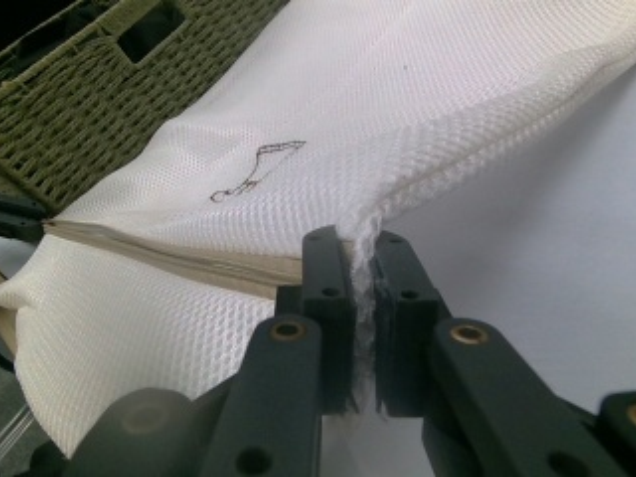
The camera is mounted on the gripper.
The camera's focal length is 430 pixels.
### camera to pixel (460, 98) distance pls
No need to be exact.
282mm.

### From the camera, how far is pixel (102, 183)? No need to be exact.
388mm.

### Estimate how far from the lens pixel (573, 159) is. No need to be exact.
215mm.

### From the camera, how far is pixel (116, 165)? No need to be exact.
408mm.

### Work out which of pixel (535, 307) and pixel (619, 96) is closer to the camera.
Pixel (535, 307).

